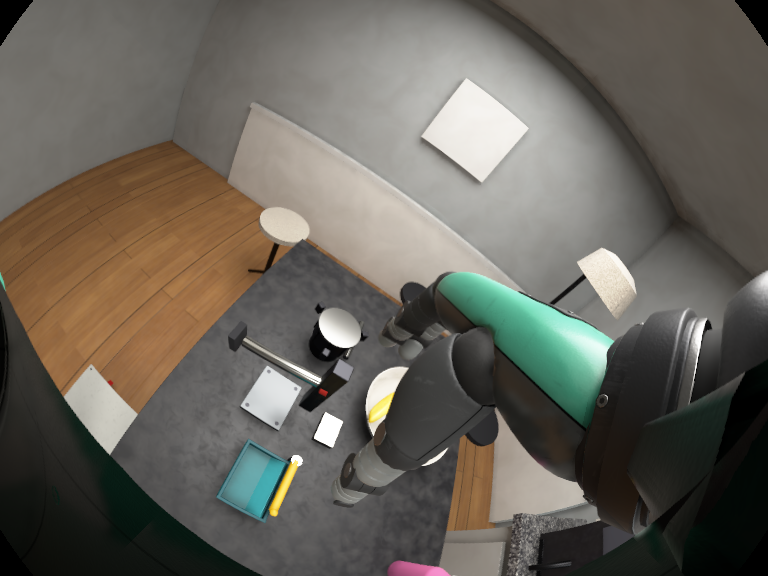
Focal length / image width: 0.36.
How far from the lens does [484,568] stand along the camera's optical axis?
0.69 meters

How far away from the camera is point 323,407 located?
737 mm

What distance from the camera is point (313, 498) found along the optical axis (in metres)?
0.54

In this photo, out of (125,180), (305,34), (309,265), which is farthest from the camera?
(125,180)

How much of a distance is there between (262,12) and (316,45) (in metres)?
0.79

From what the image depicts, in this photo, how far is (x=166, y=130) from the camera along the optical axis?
86.93 inches

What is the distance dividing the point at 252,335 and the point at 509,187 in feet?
6.94

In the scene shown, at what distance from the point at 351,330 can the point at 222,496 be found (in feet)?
1.90

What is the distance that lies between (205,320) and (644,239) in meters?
3.80

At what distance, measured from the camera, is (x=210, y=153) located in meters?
2.41

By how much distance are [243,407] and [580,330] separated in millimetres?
727

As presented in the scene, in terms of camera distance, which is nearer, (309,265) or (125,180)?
(309,265)

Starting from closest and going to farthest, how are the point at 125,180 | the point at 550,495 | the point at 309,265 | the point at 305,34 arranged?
the point at 309,265
the point at 550,495
the point at 305,34
the point at 125,180

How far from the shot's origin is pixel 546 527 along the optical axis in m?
0.77

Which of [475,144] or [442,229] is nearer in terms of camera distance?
[475,144]

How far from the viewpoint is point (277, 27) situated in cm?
152.5

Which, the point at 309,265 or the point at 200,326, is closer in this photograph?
the point at 309,265

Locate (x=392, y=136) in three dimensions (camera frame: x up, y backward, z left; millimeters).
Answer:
(1232, -1990, -69)

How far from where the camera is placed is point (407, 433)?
10.1 cm

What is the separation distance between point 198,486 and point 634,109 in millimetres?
2851

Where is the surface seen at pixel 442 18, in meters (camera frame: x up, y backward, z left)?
(2.036, -1.312, -0.442)

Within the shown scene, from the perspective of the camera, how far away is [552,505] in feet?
4.17

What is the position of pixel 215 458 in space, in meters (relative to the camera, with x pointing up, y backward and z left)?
(-0.407, -0.477, 0.403)
